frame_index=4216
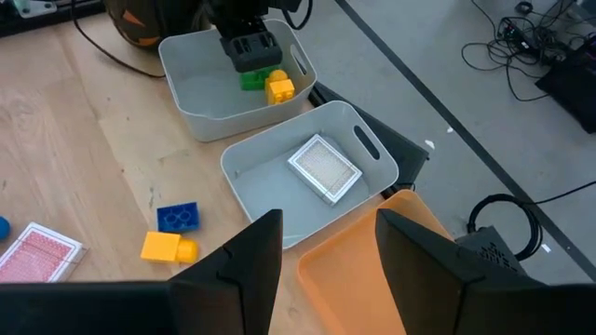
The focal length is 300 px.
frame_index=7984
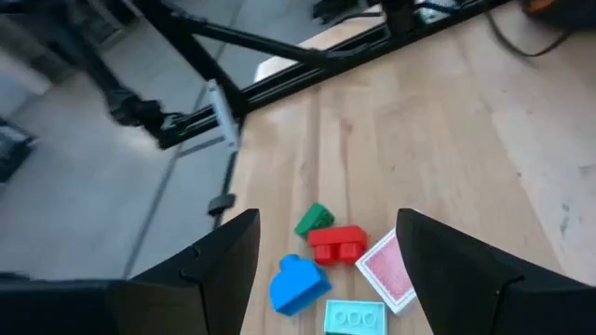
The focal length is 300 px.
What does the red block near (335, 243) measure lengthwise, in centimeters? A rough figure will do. 7
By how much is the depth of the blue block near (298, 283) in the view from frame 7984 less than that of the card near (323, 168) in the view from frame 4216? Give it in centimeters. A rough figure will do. 10
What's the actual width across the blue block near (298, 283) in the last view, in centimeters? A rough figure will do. 7
